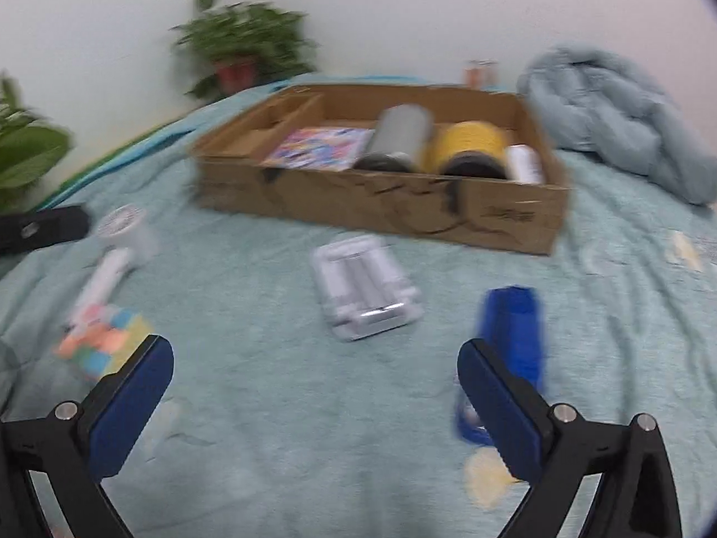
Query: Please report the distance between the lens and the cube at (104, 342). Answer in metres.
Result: 0.181m
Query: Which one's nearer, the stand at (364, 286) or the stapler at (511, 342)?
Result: the stapler
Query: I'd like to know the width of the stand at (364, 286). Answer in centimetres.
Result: 7.1cm
